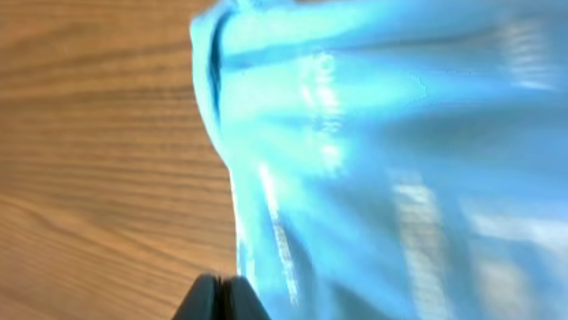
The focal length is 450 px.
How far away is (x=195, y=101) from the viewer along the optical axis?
22.7cm

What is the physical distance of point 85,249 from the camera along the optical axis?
27.6cm

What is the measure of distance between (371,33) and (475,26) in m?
0.039

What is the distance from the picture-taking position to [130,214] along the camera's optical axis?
257 millimetres

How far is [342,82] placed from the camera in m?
0.196

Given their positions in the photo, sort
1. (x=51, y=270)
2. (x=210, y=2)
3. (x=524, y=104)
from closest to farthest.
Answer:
(x=524, y=104)
(x=210, y=2)
(x=51, y=270)

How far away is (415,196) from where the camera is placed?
20.2 cm

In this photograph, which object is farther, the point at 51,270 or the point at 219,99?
the point at 51,270

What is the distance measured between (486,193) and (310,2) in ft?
0.357

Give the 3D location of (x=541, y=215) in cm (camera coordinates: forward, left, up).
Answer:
(18.9, -9.9, -2.1)

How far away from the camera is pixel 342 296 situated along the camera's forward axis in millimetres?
218

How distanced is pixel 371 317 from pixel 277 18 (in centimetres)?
14.5

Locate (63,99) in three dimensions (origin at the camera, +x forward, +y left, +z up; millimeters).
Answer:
(255, 135, 37)

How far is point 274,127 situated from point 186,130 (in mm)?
51

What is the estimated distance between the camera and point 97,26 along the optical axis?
23.6cm

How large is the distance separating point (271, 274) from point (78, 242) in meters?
0.136

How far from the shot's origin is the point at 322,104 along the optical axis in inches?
7.97

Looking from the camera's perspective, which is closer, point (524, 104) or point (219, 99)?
point (524, 104)

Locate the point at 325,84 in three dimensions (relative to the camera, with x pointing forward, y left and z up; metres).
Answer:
(0.199, -0.018, 0.034)

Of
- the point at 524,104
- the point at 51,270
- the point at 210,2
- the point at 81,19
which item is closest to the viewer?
the point at 524,104

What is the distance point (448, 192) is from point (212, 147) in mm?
111

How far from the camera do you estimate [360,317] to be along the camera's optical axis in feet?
0.715
